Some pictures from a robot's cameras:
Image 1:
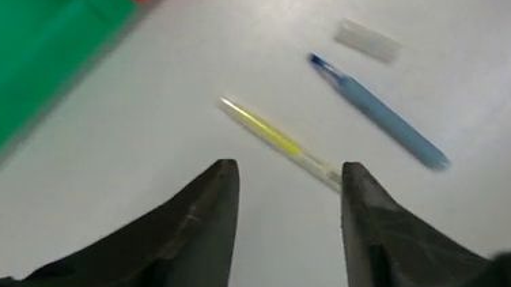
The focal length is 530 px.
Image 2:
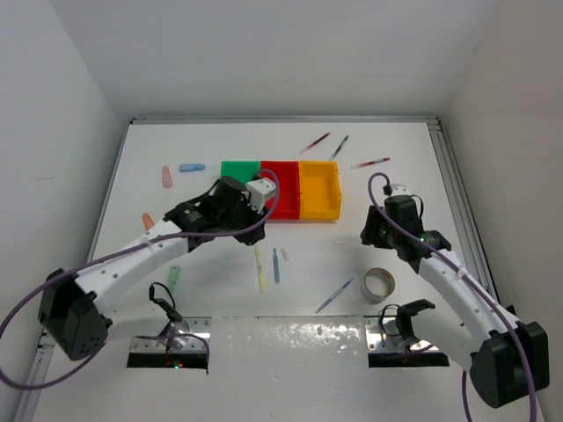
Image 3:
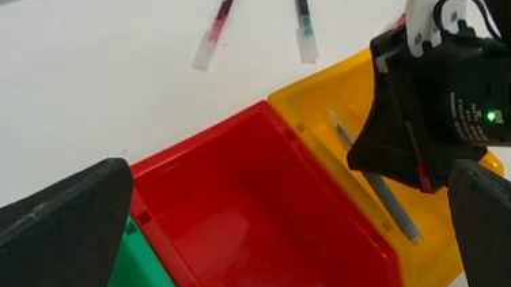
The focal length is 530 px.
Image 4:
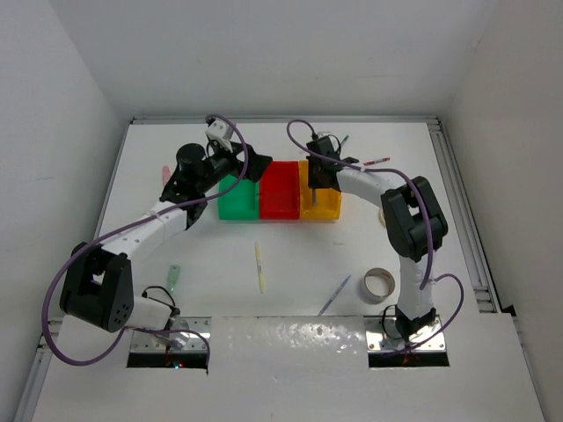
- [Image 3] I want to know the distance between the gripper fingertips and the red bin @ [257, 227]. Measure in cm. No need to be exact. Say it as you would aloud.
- twenty-six centimetres
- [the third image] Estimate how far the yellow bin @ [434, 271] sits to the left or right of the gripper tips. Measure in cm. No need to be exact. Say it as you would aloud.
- right: nine centimetres
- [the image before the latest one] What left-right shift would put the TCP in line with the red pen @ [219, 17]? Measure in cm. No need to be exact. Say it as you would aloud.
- left: eight centimetres
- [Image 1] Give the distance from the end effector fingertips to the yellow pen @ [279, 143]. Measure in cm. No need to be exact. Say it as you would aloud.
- seventeen centimetres
